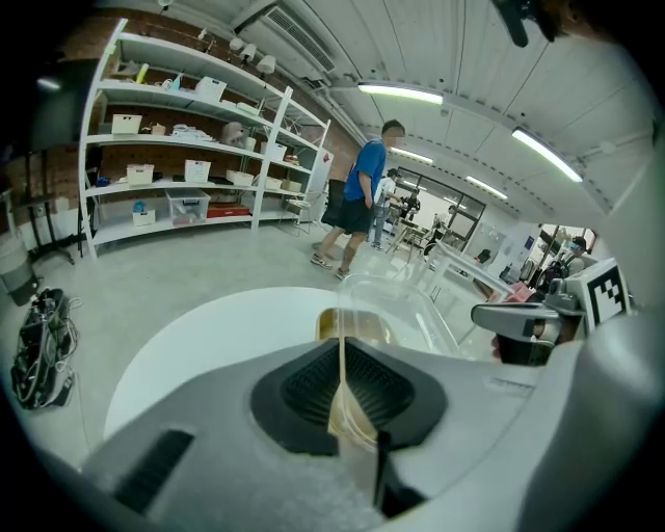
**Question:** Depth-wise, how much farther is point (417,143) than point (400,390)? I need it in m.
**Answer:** 2.83 m

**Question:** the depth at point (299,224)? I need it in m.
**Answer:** 2.76 m

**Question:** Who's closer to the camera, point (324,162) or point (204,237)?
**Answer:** point (204,237)

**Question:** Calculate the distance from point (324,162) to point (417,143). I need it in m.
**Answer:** 2.31 m

